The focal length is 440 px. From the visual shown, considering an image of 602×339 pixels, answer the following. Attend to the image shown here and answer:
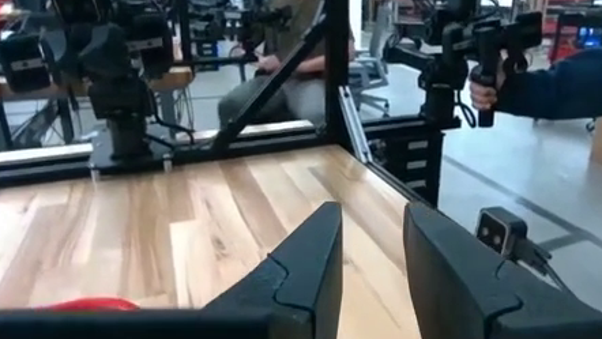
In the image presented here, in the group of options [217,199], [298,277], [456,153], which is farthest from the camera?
[456,153]

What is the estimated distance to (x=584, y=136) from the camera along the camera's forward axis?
9.935 feet

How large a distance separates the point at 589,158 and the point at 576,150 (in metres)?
0.171

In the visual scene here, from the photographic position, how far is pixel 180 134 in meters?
0.845

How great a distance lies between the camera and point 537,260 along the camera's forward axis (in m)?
0.419

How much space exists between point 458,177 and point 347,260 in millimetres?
2201

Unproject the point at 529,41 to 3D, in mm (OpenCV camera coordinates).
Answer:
(353, -198, 643)

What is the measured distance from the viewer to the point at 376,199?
62.2 cm

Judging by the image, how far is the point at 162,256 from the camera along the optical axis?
51.2 centimetres

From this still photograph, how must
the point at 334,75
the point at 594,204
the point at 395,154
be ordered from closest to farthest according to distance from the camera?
1. the point at 334,75
2. the point at 395,154
3. the point at 594,204

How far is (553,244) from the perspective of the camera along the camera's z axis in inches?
71.42

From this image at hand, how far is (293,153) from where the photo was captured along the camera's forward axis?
813mm

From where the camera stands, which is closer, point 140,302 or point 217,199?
point 140,302

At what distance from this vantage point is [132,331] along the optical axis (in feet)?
0.123

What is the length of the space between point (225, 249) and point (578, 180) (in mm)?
2500

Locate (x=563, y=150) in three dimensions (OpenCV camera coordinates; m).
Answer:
(1.772, -0.127, 2.823)

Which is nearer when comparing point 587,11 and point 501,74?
point 501,74

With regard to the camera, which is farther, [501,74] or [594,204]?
[594,204]

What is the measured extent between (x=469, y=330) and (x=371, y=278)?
40.2 centimetres

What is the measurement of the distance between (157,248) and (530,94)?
57.9 cm

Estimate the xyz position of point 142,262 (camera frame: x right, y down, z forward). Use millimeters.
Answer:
(-173, 101, 506)

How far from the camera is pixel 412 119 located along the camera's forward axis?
89.5 cm

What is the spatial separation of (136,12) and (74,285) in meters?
0.326
